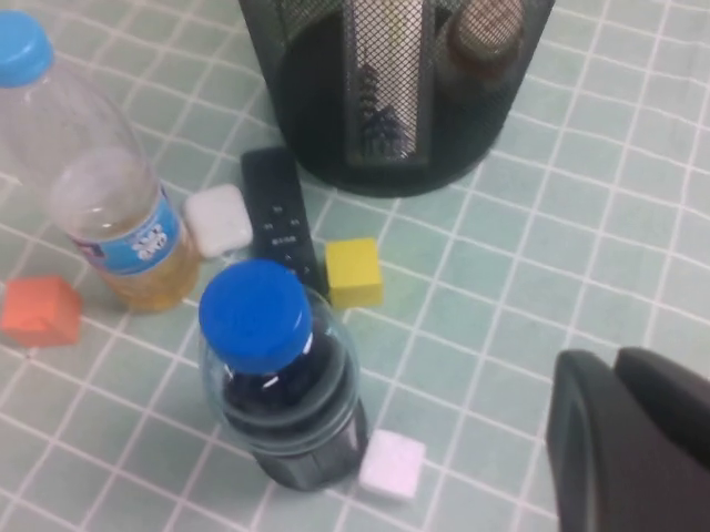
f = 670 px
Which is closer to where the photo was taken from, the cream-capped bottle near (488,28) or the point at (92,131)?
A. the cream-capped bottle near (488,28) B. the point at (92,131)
B
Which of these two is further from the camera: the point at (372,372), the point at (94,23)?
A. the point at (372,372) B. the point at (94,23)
B
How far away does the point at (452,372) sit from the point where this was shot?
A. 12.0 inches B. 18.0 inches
B
